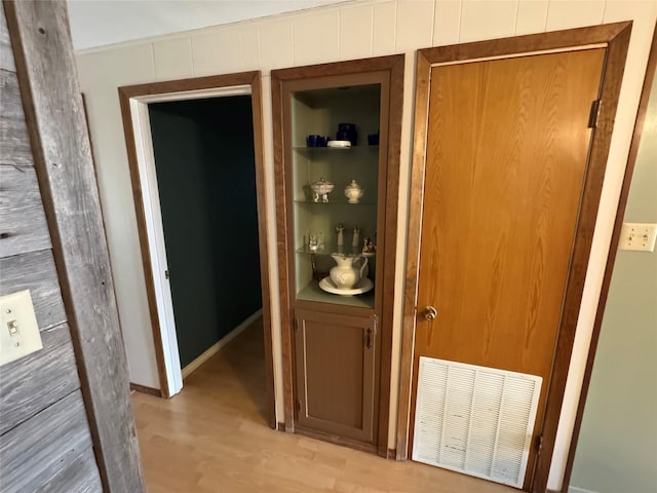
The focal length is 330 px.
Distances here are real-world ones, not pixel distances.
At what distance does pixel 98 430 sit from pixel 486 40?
69.2 inches

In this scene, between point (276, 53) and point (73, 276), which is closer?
point (73, 276)

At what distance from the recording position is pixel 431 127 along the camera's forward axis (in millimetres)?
1438

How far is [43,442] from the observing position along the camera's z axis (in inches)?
25.2

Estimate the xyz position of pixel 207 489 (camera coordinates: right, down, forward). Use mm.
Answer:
(-622, 1252, 1692)

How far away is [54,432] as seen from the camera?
2.17ft

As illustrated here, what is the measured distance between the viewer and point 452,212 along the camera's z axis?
1.48 metres

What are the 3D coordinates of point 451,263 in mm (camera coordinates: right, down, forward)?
(571, 79, 1527)

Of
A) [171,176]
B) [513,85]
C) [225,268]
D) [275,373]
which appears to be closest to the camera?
[513,85]

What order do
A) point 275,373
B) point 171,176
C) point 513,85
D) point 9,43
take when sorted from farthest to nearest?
point 171,176 → point 275,373 → point 513,85 → point 9,43

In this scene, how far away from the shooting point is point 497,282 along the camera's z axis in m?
1.48

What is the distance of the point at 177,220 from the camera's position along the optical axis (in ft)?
7.89

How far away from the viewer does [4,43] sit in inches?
21.8

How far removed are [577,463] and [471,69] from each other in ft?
6.20

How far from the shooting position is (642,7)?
3.73 ft

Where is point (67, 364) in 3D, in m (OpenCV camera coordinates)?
(-0.53, 0.24, 0.67)

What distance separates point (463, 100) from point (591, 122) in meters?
0.48

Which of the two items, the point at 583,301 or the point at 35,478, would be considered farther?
the point at 583,301

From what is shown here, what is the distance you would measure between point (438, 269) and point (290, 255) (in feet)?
2.50

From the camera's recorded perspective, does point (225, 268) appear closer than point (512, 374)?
No

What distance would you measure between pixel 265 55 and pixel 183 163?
118 cm

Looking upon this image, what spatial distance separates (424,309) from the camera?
1609 mm

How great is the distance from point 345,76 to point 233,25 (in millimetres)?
617
